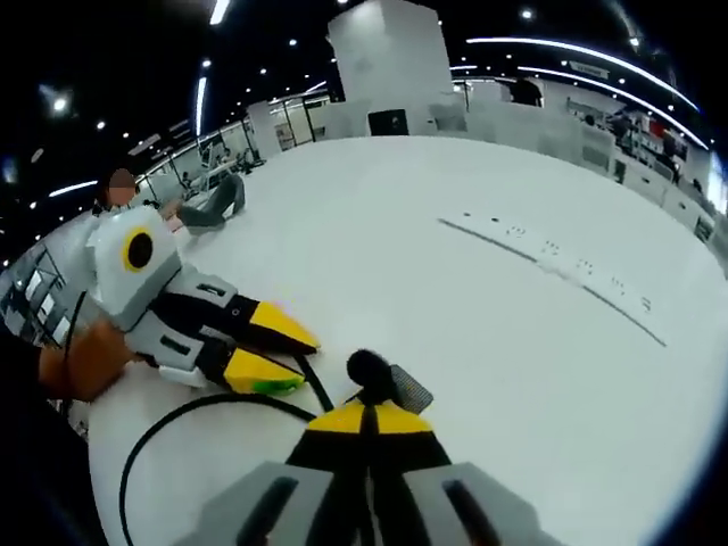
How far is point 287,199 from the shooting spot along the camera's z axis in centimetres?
45.3

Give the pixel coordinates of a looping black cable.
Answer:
(183, 411)

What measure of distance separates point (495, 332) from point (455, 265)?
78 mm

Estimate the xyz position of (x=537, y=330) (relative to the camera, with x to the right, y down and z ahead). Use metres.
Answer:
(0.121, 0.029, 0.136)

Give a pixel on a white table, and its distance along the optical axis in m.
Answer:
(479, 307), 0.163 m

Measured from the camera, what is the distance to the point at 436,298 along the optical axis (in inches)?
7.06

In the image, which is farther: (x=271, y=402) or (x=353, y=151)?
(x=353, y=151)

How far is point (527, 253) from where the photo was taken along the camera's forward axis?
19.5 centimetres

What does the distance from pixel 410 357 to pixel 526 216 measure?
24.3 cm

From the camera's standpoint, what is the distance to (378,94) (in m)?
2.07

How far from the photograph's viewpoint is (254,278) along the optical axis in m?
0.25

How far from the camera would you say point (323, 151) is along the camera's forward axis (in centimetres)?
90.2

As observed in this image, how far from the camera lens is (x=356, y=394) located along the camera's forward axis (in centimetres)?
13.3

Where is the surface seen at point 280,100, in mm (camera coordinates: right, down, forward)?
(-2175, -4812, 4377)

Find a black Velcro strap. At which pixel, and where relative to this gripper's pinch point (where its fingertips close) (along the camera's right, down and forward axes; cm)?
(387, 382), offset (0.0, -0.6, -0.7)

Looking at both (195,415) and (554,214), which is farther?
(554,214)

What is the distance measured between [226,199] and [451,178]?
0.48 meters

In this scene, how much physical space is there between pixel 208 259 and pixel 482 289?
38.4 centimetres

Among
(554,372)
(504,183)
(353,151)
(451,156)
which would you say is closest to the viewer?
(554,372)

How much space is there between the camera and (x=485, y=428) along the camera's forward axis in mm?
102
